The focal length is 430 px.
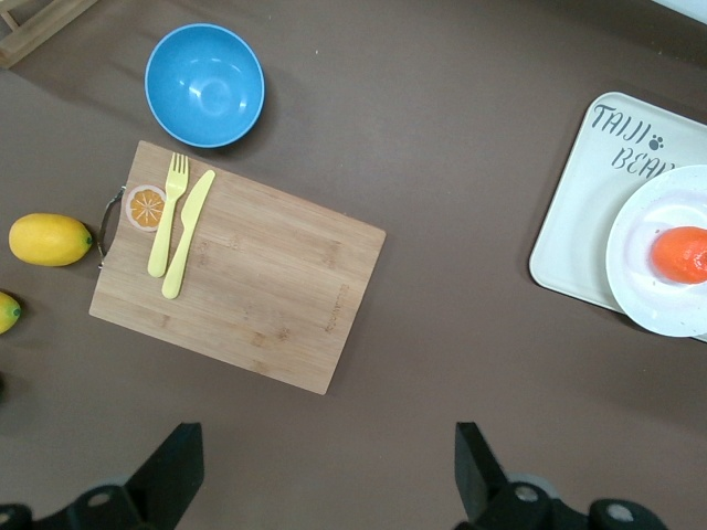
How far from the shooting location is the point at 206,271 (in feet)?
1.816

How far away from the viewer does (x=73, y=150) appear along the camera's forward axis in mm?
540

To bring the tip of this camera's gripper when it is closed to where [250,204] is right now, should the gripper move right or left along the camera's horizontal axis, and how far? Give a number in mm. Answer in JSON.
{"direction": "left", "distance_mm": 126}

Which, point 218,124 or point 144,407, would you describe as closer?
point 218,124

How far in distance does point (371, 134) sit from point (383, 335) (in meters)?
0.266

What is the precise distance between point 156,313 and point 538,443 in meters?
0.559

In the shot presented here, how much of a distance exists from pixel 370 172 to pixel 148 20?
331 mm

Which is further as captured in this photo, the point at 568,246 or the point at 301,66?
the point at 568,246

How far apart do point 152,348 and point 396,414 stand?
1.130ft

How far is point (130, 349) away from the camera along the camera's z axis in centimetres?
57.4

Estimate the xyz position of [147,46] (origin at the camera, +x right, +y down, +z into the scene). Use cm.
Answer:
(-26.0, -27.7, 52.7)

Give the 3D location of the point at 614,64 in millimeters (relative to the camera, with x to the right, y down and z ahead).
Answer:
(333, -265, 547)

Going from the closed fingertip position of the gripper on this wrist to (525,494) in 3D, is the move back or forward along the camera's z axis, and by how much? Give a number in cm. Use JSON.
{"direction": "back", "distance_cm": 6.2}

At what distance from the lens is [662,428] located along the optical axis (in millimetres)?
612

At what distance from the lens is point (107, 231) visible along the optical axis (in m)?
0.553

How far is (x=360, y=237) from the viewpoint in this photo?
55.4 cm

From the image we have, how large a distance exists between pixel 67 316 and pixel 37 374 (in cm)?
9.4

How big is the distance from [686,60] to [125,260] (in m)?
0.768

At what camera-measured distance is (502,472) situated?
117mm

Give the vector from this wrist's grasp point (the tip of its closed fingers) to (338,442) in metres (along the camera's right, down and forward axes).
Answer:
(-0.016, 0.180, 0.436)

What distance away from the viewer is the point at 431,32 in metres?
0.535

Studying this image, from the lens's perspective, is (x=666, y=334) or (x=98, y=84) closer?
(x=98, y=84)

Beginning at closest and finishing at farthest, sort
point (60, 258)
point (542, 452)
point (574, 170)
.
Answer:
point (60, 258) < point (574, 170) < point (542, 452)

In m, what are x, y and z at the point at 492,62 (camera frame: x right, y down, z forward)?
(0.172, -0.265, 0.542)

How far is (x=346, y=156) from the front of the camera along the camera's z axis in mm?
551

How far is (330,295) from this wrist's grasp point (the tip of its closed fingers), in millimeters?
400

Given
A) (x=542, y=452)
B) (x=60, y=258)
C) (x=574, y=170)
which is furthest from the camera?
(x=542, y=452)
